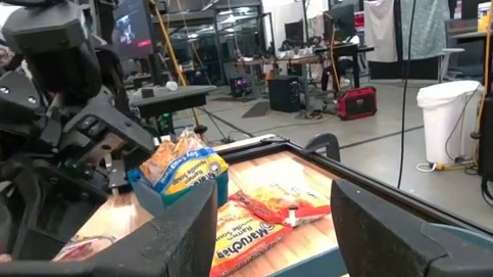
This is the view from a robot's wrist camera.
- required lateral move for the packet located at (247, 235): left
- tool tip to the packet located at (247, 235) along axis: 26 centimeters
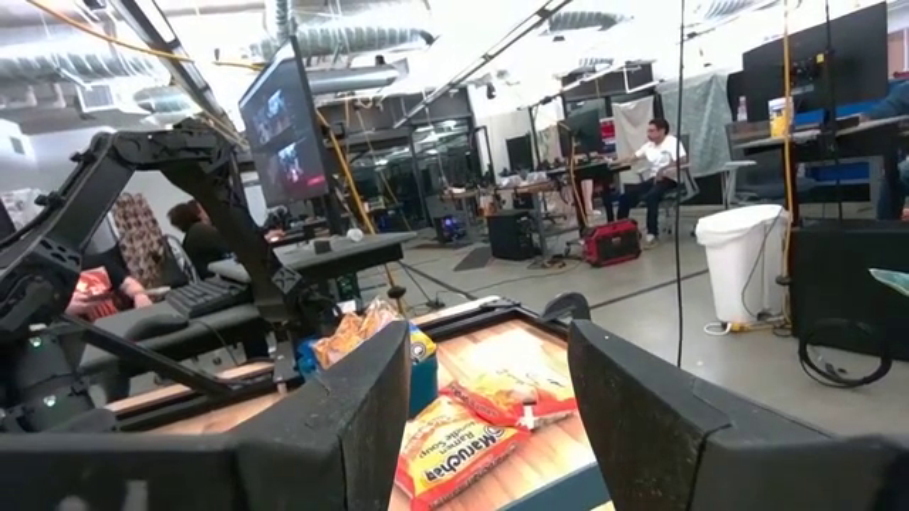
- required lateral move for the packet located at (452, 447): left
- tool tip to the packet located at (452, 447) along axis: 23 centimeters
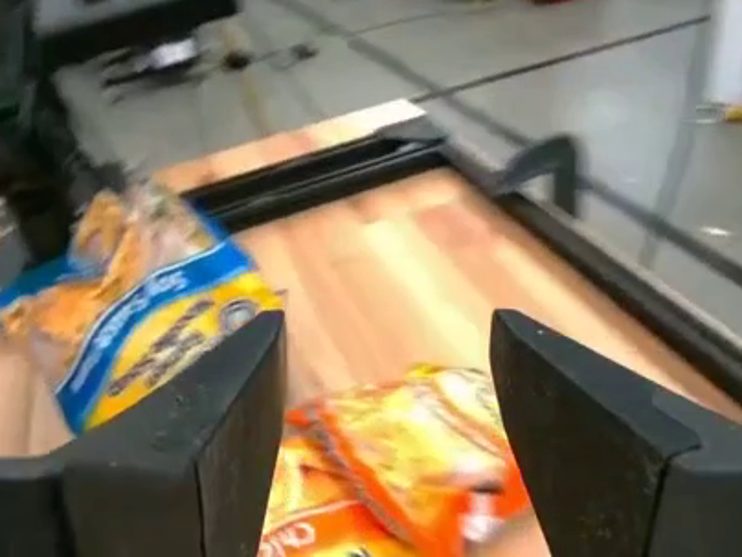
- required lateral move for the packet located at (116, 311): left
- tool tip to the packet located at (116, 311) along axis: 17 centimeters
